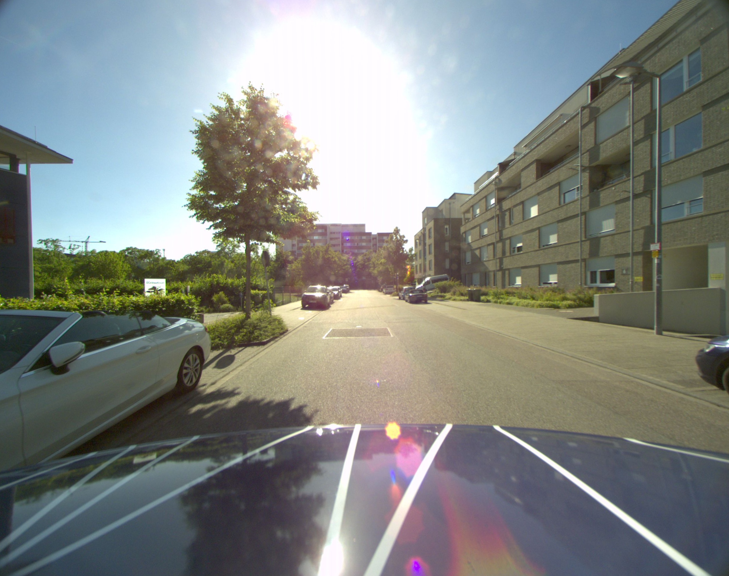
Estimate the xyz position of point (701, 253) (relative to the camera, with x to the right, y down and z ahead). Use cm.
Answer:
(1764, -180, 1457)

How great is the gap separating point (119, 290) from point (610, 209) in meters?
33.2

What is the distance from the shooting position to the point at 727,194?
11.2 meters

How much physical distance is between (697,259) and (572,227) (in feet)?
20.1

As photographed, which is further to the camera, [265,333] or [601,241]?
[601,241]

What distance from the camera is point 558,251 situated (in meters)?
20.4

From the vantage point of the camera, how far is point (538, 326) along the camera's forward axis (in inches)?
421

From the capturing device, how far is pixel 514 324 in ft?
37.3

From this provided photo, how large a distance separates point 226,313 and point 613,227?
23.6 m

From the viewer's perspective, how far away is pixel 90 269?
65.1 m

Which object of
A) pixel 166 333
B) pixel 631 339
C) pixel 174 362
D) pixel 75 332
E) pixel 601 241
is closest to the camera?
pixel 75 332

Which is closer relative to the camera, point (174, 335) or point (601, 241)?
point (174, 335)

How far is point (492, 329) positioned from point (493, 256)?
2242 centimetres

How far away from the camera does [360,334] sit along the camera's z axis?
979cm

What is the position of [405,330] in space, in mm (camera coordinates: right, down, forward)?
(1550, 1625, 10440)

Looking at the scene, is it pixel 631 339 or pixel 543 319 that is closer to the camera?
pixel 631 339

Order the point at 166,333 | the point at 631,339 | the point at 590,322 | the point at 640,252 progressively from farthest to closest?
the point at 640,252, the point at 590,322, the point at 631,339, the point at 166,333

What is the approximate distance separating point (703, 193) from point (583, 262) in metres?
6.72

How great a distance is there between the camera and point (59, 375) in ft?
6.96

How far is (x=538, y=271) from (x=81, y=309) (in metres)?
26.8

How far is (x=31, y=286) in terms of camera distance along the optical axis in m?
10.1

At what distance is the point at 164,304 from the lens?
28.8 ft

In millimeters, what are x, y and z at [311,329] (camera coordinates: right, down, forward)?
(-2146, 1644, 10666)
